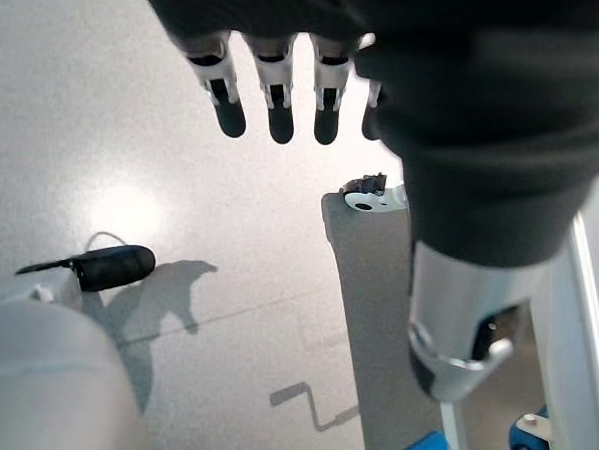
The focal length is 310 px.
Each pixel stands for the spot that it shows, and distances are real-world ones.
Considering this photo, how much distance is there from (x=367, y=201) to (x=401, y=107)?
2.081ft

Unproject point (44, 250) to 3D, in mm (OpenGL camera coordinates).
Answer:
(-436, -45, -560)

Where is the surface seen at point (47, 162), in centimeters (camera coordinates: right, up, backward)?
(-44.3, 10.9, -58.6)

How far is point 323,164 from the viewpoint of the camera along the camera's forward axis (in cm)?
76.4

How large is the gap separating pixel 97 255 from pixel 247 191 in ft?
0.949

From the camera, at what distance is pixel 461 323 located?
9.5 cm

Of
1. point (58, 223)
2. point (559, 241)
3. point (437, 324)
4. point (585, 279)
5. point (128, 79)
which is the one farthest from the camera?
point (128, 79)

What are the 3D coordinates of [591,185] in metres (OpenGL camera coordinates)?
(0.063, 0.009, -0.065)

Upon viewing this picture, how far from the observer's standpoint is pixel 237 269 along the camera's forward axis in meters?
0.634

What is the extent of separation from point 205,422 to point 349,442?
304 millimetres

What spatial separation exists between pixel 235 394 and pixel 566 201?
647mm

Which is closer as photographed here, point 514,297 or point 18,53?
point 514,297

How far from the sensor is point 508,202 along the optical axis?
62 mm

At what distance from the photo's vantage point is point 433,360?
0.364 feet

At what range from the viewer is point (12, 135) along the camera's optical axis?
0.579 meters

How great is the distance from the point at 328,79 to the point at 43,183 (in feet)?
2.046

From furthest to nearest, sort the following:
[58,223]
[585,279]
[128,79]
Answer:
[128,79] → [58,223] → [585,279]

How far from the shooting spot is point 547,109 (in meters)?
0.053

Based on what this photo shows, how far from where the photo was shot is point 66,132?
0.603 meters

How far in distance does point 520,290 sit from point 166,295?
610mm

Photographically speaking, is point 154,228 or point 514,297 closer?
point 514,297

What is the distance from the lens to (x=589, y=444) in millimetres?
253
